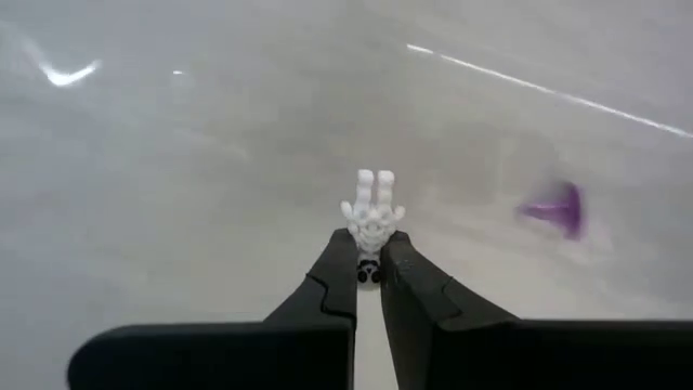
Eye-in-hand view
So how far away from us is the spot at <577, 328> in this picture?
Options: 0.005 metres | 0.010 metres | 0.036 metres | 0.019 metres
0.036 metres

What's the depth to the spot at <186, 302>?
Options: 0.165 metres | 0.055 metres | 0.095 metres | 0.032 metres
0.165 metres

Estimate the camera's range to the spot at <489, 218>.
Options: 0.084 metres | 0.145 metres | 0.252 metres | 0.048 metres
0.145 metres

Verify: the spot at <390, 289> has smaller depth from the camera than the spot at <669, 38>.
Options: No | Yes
Yes

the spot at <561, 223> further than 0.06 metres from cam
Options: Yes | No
Yes

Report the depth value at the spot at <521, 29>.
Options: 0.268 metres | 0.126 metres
0.126 metres

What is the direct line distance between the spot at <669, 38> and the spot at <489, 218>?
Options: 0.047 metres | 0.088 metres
0.088 metres

